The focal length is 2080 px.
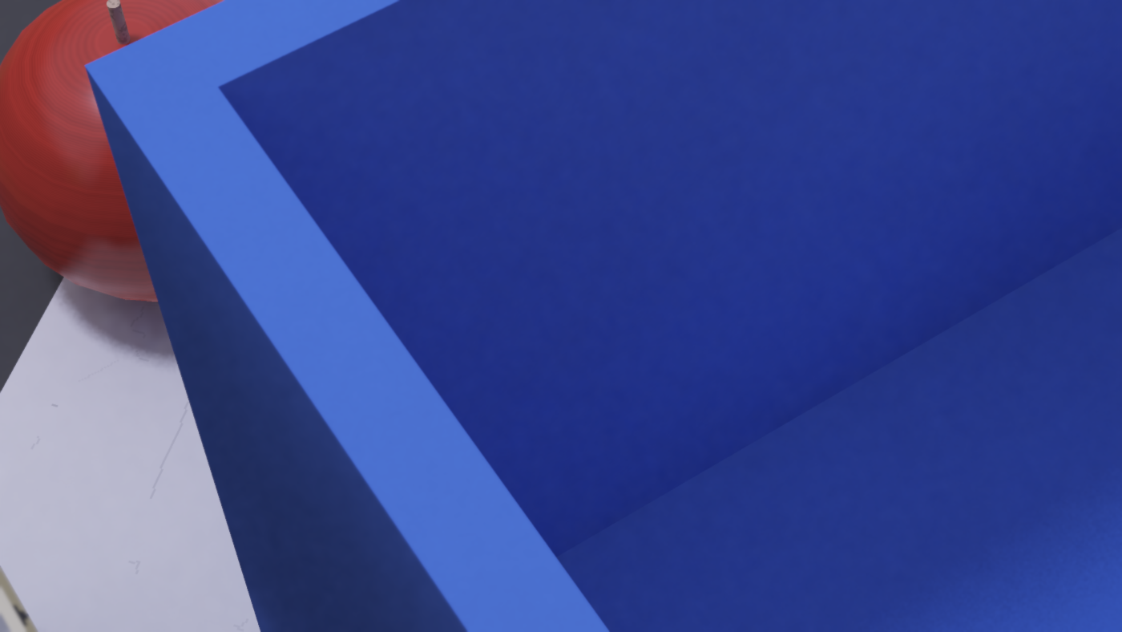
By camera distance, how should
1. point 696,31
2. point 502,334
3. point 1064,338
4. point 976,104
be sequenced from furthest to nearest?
point 1064,338 > point 976,104 > point 502,334 > point 696,31

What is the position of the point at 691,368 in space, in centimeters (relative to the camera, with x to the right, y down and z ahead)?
(2.3, 0.9, 37.0)

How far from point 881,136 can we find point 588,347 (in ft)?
0.197

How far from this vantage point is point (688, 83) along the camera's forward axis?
30.1 cm

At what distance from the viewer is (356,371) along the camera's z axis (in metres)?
0.222

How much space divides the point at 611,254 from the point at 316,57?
0.086m

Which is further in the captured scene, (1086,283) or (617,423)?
(1086,283)

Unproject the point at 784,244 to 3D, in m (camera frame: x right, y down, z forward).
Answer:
(0.038, -0.012, 0.355)

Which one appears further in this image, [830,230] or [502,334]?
[830,230]

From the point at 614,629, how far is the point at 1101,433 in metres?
0.105

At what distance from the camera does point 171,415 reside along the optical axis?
0.418 metres

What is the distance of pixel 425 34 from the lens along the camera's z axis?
10.20 inches

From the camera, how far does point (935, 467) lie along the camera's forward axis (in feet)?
1.331

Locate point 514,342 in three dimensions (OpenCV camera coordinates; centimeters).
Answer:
(-0.7, 0.4, 32.8)

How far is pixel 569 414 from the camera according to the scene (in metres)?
0.356

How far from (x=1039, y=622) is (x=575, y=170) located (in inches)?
5.70

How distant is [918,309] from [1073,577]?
0.059m

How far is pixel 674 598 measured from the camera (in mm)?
391

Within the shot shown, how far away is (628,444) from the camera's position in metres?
0.378

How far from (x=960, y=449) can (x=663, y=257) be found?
0.102 meters

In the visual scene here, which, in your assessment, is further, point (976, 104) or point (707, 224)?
point (976, 104)

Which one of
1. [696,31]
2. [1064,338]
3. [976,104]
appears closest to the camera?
[696,31]

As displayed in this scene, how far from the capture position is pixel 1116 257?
1.420 feet
